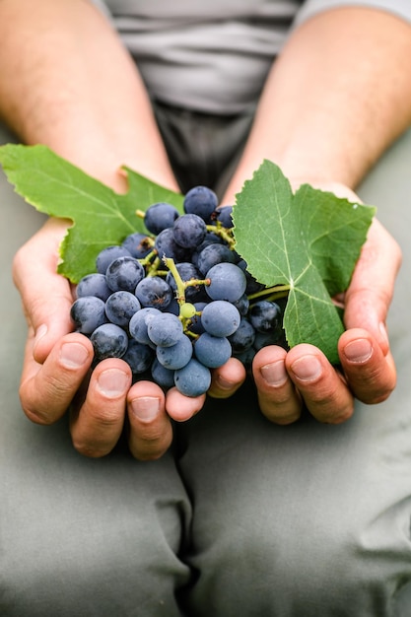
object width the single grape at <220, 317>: 16 millimeters.
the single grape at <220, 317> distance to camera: 362 millimeters.
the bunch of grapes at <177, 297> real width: 91 millimeters.
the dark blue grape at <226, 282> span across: 17 millimeters.
